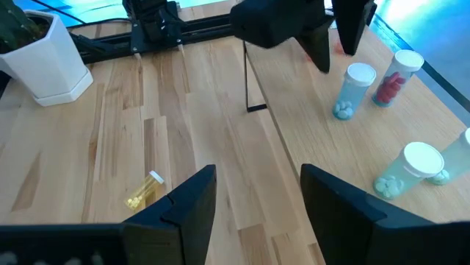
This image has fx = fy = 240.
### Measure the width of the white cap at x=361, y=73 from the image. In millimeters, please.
27

